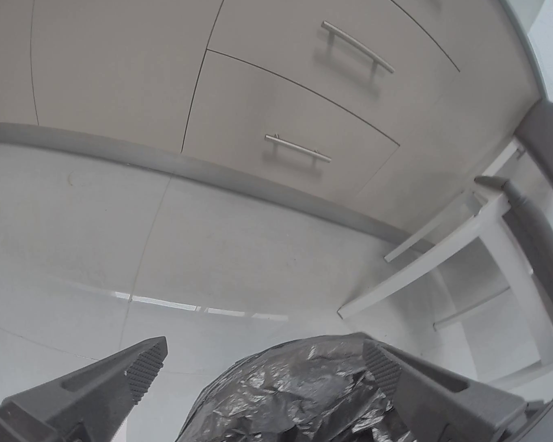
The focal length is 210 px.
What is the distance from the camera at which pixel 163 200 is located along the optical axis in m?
0.465

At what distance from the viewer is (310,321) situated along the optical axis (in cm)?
43.0

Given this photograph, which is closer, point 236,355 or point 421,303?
point 236,355

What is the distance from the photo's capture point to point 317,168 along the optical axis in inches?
19.40

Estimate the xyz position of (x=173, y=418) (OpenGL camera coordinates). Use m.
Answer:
(-0.149, -0.290, -0.207)

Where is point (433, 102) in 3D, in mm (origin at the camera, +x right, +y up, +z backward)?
(342, 263, -367)

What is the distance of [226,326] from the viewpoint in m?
0.345

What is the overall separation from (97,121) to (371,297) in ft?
2.267

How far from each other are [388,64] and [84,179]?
0.690 meters

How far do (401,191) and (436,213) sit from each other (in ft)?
0.744

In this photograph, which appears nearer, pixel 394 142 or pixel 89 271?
pixel 89 271

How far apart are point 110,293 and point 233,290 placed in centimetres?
23.3

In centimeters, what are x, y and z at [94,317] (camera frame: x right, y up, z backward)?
(-29.4, -15.3, -24.5)

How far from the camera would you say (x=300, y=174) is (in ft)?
1.653

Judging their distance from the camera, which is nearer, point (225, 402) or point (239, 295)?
point (225, 402)

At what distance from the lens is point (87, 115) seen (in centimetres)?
31.4

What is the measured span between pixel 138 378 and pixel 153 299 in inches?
12.31

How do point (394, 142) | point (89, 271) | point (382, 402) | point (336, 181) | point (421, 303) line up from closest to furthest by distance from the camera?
point (382, 402) → point (89, 271) → point (394, 142) → point (336, 181) → point (421, 303)

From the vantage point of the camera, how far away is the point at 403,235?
0.818 m

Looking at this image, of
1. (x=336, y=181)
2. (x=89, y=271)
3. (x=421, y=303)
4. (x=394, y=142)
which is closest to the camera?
(x=89, y=271)

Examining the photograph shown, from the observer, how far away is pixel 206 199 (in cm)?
53.0

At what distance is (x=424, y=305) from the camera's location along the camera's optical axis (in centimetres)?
67.9
